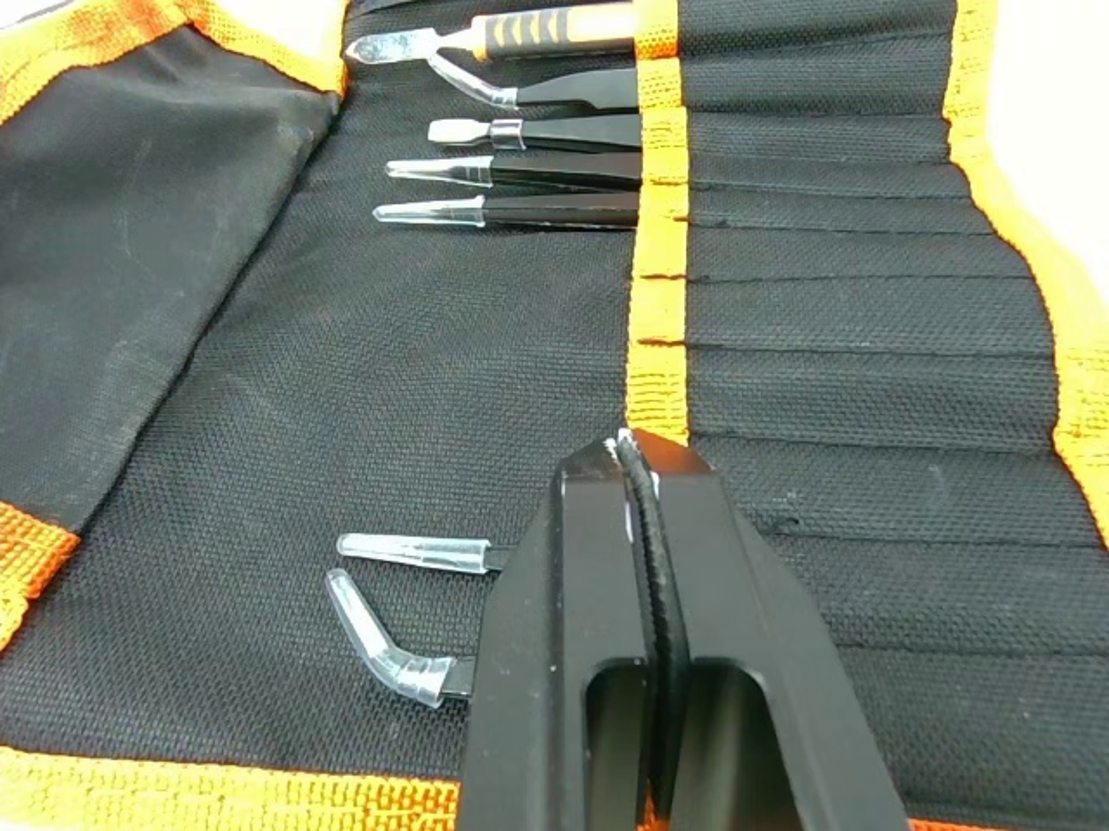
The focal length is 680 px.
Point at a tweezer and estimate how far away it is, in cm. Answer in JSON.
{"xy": [576, 208], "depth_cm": 14.2}
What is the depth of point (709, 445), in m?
0.107
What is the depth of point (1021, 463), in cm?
10.1
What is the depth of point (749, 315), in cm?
12.0
